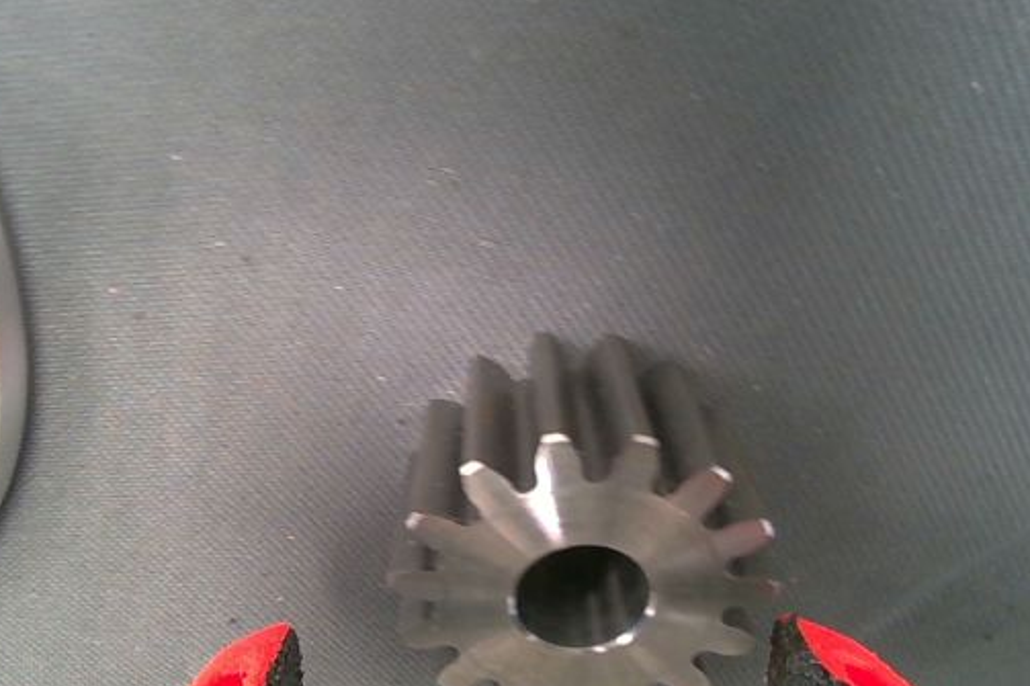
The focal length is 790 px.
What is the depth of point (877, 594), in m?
0.114
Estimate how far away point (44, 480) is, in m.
0.108
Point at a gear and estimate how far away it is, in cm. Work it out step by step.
Location: (523, 467)
Edges: (405, 525), (770, 536)
Span in pixels = sqrt((770 - 405)^2 + (536 - 525)^2) = 365 px
Actual span ≈ 3.7 cm
Depth = focal length * actual span / span in pixels = 790 * 3.7 / 365 = 8.0 cm
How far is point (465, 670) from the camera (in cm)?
9.1
